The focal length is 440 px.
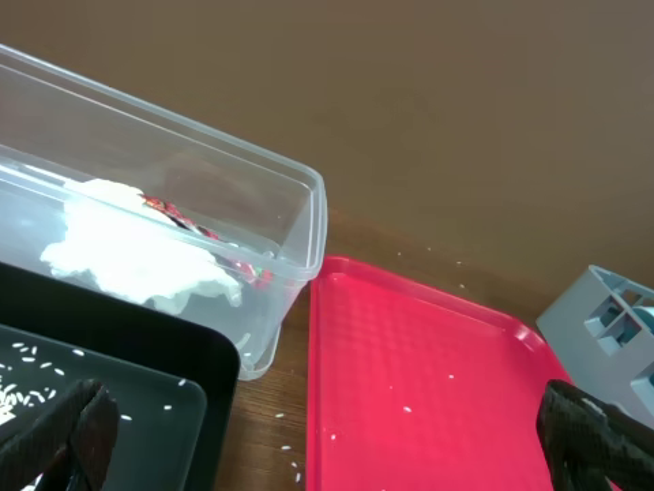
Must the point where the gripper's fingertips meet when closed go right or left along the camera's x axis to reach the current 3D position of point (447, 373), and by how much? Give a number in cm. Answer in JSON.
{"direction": "right", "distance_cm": 11.4}

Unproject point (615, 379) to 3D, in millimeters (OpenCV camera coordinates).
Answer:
(293, 137, 444)

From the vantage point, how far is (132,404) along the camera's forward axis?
0.263 m

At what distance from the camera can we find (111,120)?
15.78 inches

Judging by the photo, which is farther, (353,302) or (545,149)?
(545,149)

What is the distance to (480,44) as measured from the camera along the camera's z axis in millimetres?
532

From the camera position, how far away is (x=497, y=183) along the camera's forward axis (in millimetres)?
626

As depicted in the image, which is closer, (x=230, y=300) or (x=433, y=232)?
(x=230, y=300)

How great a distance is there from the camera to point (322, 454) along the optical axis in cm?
28.6

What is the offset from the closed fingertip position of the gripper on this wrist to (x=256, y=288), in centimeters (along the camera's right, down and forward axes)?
(-4.6, -0.6, 19.7)

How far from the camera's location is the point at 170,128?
40.0 centimetres

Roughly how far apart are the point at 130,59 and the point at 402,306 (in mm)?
432

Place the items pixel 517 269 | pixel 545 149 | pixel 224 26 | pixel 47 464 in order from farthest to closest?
1. pixel 517 269
2. pixel 545 149
3. pixel 224 26
4. pixel 47 464

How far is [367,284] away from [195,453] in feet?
0.905

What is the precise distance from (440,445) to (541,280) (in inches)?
18.45

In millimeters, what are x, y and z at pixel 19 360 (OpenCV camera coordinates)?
(-180, 67, 257)

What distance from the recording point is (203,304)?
1.043 ft

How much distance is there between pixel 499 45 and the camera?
0.534 metres

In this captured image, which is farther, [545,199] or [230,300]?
[545,199]

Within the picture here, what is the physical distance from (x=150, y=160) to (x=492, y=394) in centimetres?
39.2

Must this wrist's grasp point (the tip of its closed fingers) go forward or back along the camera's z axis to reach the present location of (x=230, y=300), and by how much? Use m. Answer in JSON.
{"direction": "forward", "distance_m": 0.215}

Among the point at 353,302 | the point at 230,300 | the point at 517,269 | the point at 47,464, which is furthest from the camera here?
the point at 517,269

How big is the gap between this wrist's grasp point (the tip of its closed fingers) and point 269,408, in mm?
226

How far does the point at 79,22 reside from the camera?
1.657ft

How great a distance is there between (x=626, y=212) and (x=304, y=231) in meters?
0.541

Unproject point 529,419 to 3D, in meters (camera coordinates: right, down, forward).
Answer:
(0.188, 0.161, 0.406)

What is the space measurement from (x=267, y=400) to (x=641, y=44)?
603 millimetres
